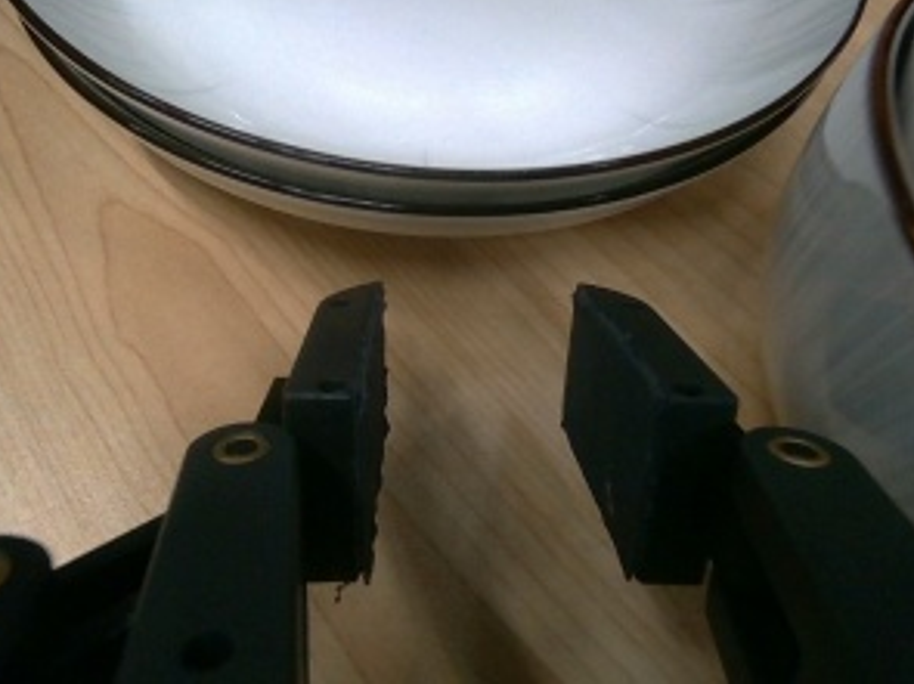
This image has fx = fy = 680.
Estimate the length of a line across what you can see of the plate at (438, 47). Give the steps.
Actual span ≈ 11.8 cm
Edge pixels: (85, 72), (819, 72)
Span in the image = 819 − 85 = 734 px
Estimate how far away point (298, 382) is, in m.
0.071
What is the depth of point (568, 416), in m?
0.104
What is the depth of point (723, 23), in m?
0.149
